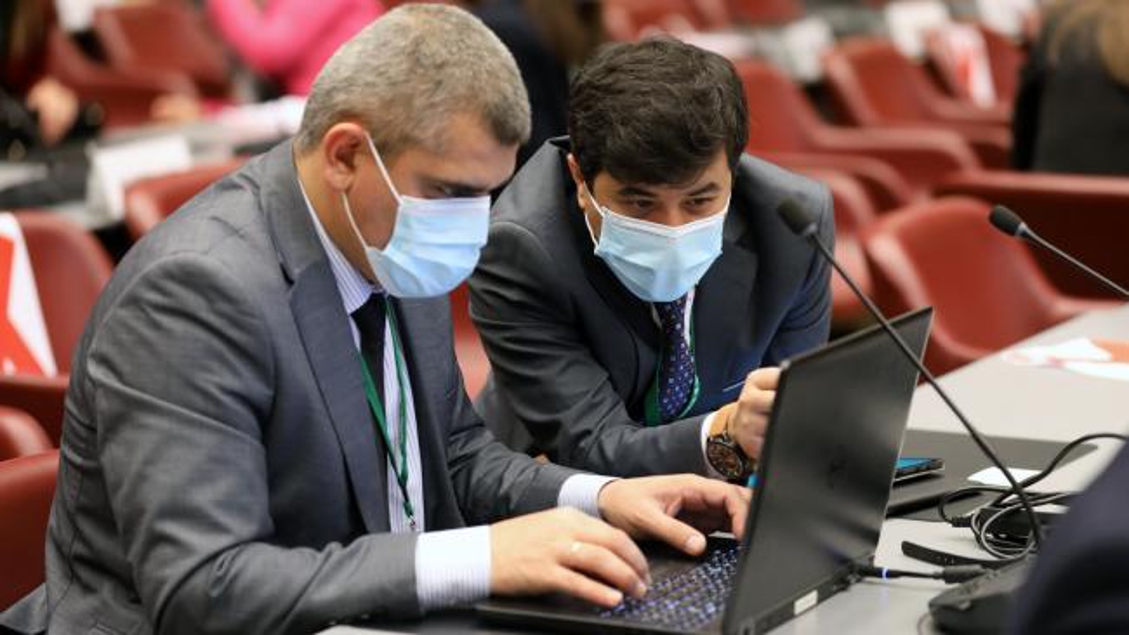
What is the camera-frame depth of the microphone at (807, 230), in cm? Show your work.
Edges: (785, 201), (1041, 534)
True size parallel to the image plane ~ 46.1 cm
Size in pixels = sqrt((1041 - 785)**2 + (534 - 201)**2) = 420 px
Focal length ~ 3660 px
Depth = focal length * true size / size in pixels = 3660 * 46.1 / 420 = 401.7 cm
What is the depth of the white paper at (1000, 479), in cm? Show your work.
Edges: (967, 480), (1039, 472)
True size parallel to the image plane ~ 9.7 cm
Size in pixels = sqrt((1039 - 967)**2 + (480 - 472)**2) = 72 px
Depth = focal length * true size / size in pixels = 3660 * 9.7 / 72 = 493.1 cm
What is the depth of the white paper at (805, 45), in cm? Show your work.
Edges: (808, 16), (808, 81)
True size parallel to the image plane ~ 28.3 cm
Size in pixels = 81 - 16 = 65 px
Depth = focal length * true size / size in pixels = 3660 * 28.3 / 65 = 1593.5 cm
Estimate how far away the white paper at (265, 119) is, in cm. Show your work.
Edges: (213, 122), (306, 103)
True size parallel to the image plane ~ 28.7 cm
Size in pixels = sqrt((306 - 213)**2 + (122 - 103)**2) = 95 px
Depth = focal length * true size / size in pixels = 3660 * 28.7 / 95 = 1105.7 cm
